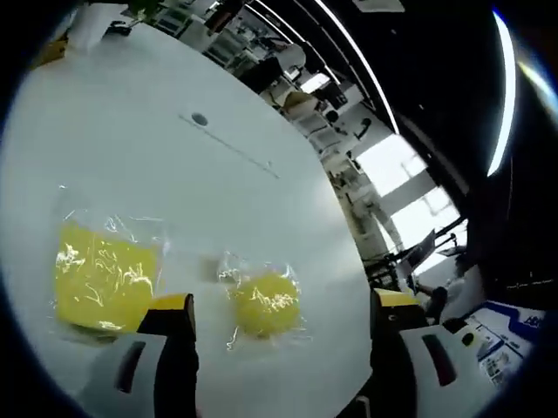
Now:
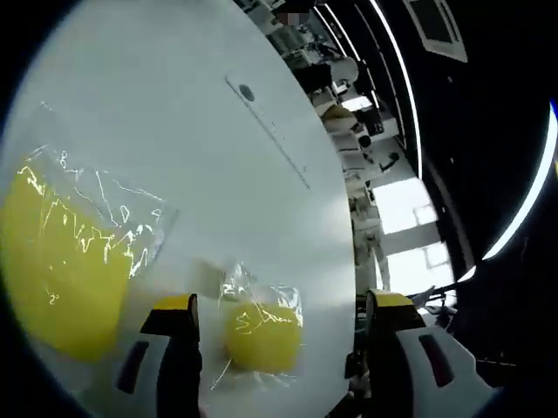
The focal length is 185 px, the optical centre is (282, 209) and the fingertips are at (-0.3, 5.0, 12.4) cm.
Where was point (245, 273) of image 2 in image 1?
[234, 257]
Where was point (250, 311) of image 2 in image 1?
[247, 286]
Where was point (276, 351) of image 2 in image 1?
[279, 315]
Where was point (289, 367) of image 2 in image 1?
[293, 326]
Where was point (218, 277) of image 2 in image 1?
[215, 265]
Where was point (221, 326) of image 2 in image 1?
[224, 302]
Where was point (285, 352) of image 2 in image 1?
[287, 315]
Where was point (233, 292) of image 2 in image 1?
[229, 274]
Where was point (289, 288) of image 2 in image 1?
[282, 264]
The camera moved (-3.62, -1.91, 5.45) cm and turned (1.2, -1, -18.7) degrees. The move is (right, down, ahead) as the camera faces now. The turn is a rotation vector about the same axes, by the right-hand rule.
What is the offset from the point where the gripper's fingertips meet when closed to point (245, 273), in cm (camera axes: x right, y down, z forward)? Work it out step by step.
Match in image 1: (234, 257)
Lens distortion: small
Corrected for the turn = (234, 257) rotated by (-1.2, 1, 18.7) degrees = (224, 243)
Parallax in y = 243 − 273 = -30 px
Pixels from centre = 243 − 209 = 34 px
Depth = (focal length × move down − pixels from centre × move ahead) / parallax = (185 × (-1.91) − 34 × 5.45) / (-30) = (-353.35 − 185.3) / (-30) = -538.65 / (-30) = 18.0 cm
Right of the camera ≈ -3.8 cm
Down from the camera ≈ 6.6 cm
From the fingertips = (right, down, depth) − fingertips = (-3.8, 6.6, 18.0) − (-0.3, 5.0, 12.4) = (-3.5, 1.6, 5.6) cm
Would the fingertips close on that exact spot? no
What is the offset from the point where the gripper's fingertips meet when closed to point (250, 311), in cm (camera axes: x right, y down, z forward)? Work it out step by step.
Match in image 1: (247, 286)
Lens distortion: too large to triangulate
Depth by eye ≈ 13.6 cm
Right of the camera ≈ -2.7 cm
Down from the camera ≈ 8.5 cm
From the fingertips = (right, down, depth) − fingertips = (-2.7, 8.5, 13.6) − (-0.3, 5.0, 12.4) = (-2.4, 3.5, 1.2) cm
Would the fingertips close on that exact spot? no
